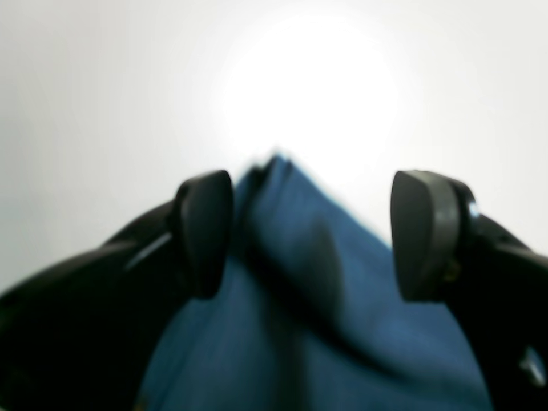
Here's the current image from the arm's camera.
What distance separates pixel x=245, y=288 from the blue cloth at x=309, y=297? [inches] approximately 1.3 inches
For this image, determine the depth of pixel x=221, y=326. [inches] approximately 6.3 inches
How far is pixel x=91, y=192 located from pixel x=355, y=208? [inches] approximately 5.5 inches
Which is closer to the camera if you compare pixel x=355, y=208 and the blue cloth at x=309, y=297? the blue cloth at x=309, y=297
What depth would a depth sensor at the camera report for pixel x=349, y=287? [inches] approximately 6.5 inches
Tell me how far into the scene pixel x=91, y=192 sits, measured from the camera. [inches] approximately 6.3 inches
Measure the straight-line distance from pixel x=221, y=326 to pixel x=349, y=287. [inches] approximately 2.7 inches
